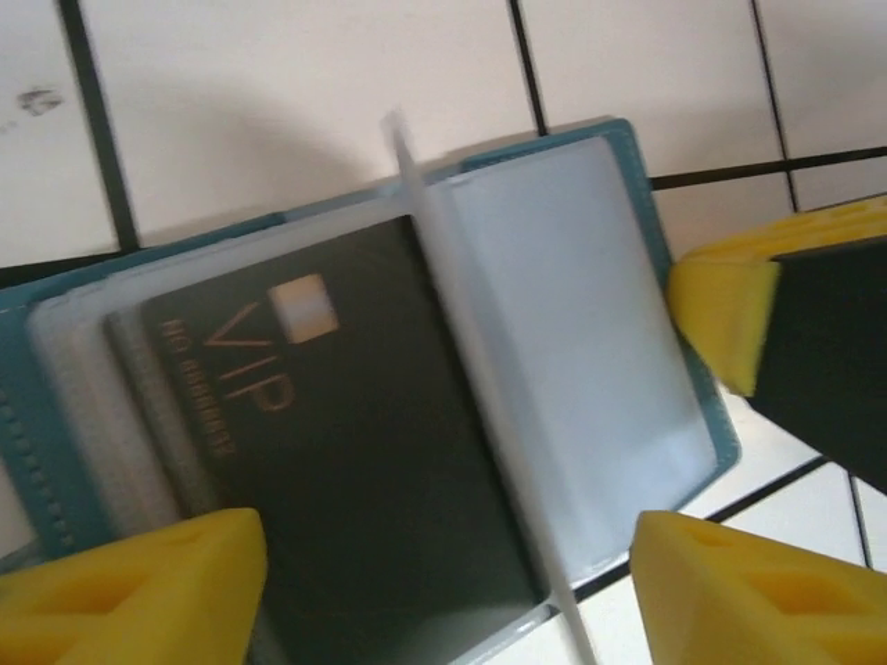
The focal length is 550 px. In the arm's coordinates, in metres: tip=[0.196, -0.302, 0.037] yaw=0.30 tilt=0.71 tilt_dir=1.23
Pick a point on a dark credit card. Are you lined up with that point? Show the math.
Dark credit card: pixel (347, 459)
Going straight down, the gripper lands at: (411, 515)
Error right in the image ≈ -0.014 m
Error up in the image ≈ 0.012 m
Image right, in the arm's axes = (cos(yaw), sin(yaw)) = (cos(0.30), sin(0.30)) = (0.955, 0.296)
Image up, in the arm's axes = (-sin(yaw), cos(yaw)) = (-0.296, 0.955)
Move = error right × image right + error up × image up = -0.014 × (0.955, 0.296) + 0.012 × (-0.296, 0.955) = (-0.017, 0.007) m
New position = tip + move = (0.196, -0.302) + (-0.017, 0.007) = (0.179, -0.295) m
Distance to move = √((-0.017)² + 0.007²) = 0.018 m
Lined up (within 0.02 m)? 0.018 < 0.02, so yes
